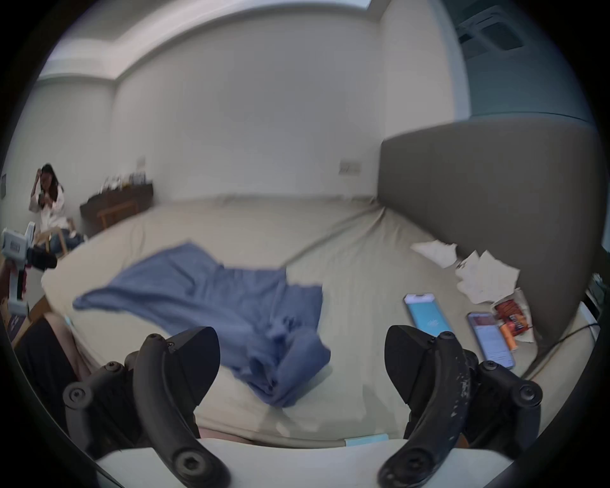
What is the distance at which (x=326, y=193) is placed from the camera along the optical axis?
4.754ft

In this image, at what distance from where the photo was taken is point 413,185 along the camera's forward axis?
2.617 feet

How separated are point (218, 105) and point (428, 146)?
1.605 metres

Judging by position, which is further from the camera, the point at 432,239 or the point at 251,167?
the point at 251,167

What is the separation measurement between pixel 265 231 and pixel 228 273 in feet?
1.041

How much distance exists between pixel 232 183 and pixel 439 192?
149.0 cm

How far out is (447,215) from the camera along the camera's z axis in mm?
544

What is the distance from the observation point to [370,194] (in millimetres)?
1426

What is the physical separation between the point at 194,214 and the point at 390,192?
1.307 metres

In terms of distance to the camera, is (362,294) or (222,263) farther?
(222,263)

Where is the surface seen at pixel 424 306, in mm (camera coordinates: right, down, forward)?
(248, 128, 307)

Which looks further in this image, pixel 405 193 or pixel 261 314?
pixel 405 193

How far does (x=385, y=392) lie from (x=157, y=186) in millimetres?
2248

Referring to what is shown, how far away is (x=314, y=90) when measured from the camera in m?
1.093

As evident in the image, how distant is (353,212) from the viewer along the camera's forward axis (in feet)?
3.296

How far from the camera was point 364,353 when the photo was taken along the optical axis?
241mm

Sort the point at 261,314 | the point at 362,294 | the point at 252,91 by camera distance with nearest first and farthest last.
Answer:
the point at 261,314
the point at 362,294
the point at 252,91

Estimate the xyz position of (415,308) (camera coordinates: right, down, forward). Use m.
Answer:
(0.223, 0.129, 0.307)

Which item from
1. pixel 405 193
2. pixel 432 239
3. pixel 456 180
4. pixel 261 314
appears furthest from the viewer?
pixel 405 193

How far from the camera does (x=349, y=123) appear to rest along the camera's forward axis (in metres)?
1.202

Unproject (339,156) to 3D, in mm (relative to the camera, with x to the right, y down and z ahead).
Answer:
(277, -705, 1320)

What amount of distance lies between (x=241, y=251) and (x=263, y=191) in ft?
3.397

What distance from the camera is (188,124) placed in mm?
1191
